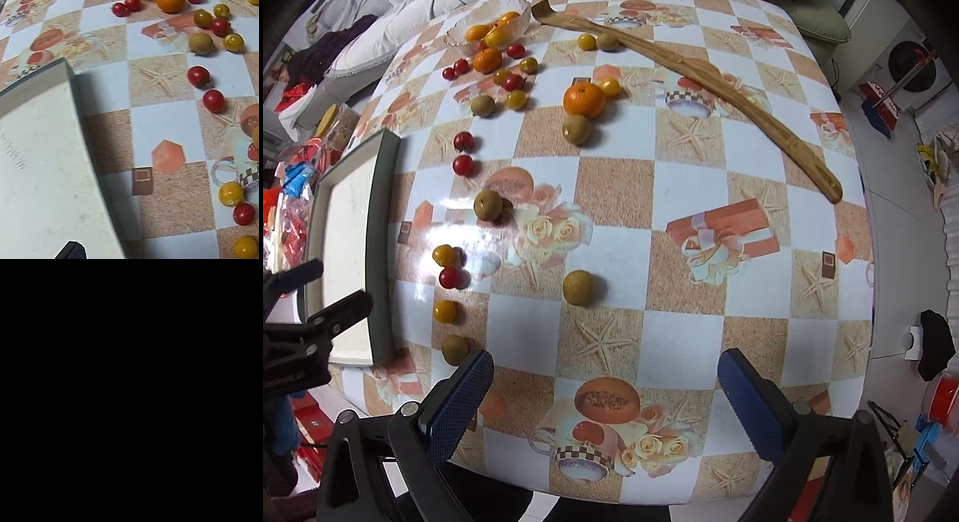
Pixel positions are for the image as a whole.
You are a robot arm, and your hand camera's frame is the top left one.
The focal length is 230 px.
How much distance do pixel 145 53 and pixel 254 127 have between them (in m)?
0.147

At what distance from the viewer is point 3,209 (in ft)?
0.721

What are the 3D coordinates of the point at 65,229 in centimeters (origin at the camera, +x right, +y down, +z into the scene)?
(-6.5, 9.1, 19.9)

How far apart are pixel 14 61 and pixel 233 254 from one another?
0.370 metres

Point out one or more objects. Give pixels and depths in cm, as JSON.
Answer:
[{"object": "red tomatoes", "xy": [214, 100], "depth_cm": 20.4}]

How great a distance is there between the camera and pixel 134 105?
0.236 metres

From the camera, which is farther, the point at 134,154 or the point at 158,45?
the point at 158,45

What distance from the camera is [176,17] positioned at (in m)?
0.275

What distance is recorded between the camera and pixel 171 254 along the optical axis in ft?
0.581

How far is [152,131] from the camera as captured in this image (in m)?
0.222

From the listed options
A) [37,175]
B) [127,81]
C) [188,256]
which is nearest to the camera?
[188,256]

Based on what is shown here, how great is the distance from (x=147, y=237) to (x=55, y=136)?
13.9cm

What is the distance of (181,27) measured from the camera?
26.7cm

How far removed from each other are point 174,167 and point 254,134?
8.1 centimetres

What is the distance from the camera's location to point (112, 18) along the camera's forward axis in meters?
0.294

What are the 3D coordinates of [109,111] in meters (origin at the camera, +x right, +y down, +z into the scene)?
(-0.021, -0.019, 0.239)

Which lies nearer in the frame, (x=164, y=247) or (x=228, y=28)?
(x=164, y=247)

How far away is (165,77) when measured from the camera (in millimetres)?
242
